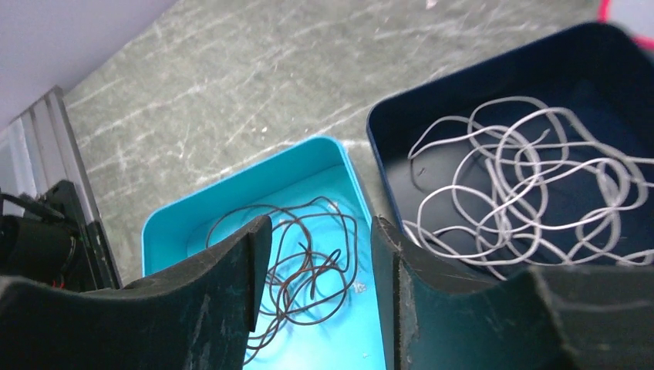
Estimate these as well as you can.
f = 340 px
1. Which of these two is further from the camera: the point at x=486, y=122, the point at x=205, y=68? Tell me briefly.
Probably the point at x=205, y=68.
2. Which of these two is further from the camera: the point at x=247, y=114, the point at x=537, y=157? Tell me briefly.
Probably the point at x=247, y=114.
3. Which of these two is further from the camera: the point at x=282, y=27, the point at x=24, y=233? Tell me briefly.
Probably the point at x=282, y=27.
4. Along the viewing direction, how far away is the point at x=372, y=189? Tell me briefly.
About 293 mm.
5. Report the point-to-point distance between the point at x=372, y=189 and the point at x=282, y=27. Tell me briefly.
~248 mm
